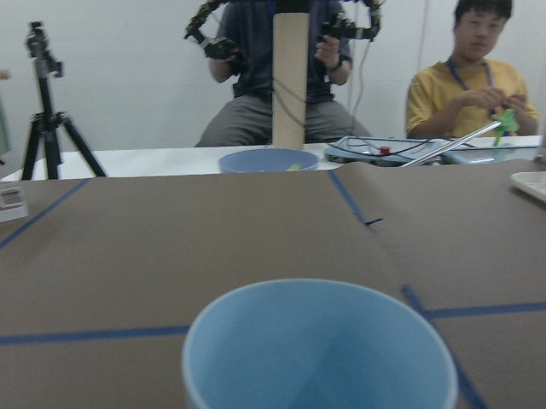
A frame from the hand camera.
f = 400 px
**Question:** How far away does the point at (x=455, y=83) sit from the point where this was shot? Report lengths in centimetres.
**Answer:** About 163.1 cm

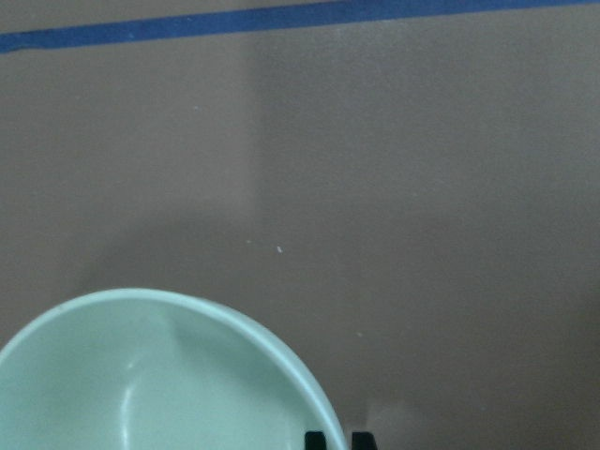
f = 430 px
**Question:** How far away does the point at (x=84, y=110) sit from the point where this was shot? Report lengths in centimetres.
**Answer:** About 20.3 cm

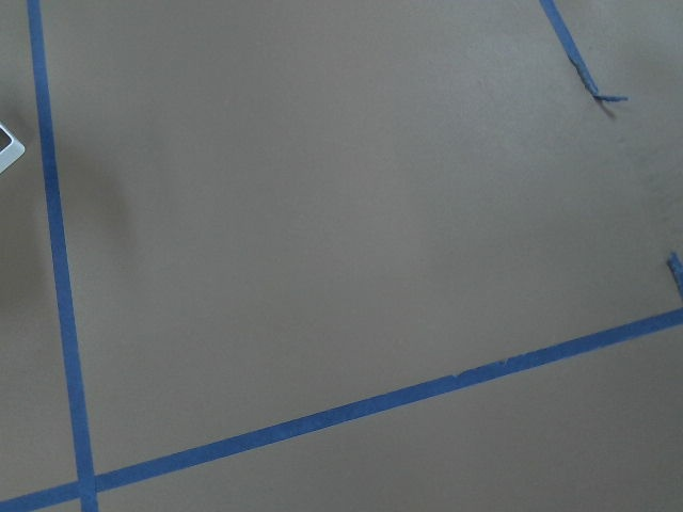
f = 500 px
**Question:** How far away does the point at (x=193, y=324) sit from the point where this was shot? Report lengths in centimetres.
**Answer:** About 32.6 cm

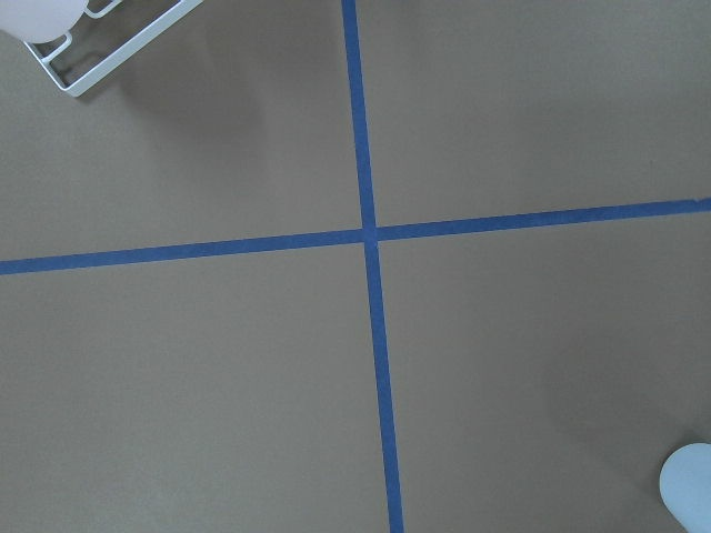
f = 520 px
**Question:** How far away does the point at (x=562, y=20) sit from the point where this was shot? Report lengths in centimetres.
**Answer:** About 37.0 cm

